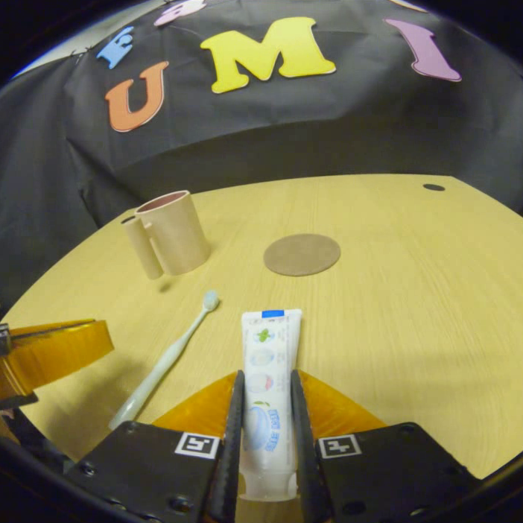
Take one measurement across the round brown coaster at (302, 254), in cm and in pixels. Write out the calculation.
Physical size ≈ 9.2 cm
Edge pixels: (263, 260), (340, 249)
Size in pixels = sqrt((340 - 263)^2 + (260 - 249)^2) = 78 px
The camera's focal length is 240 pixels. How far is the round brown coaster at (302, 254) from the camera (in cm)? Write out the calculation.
Distance = focal length * physical size / size in pixels = 240 * 9.2 / 78 = 28.3 cm
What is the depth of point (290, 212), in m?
0.41
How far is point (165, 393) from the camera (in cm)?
14.9
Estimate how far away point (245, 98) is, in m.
0.48
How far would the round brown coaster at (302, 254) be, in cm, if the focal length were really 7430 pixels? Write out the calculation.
Distance = focal length * physical size / size in pixels = 7430 * 9.2 / 78 = 876.4 cm
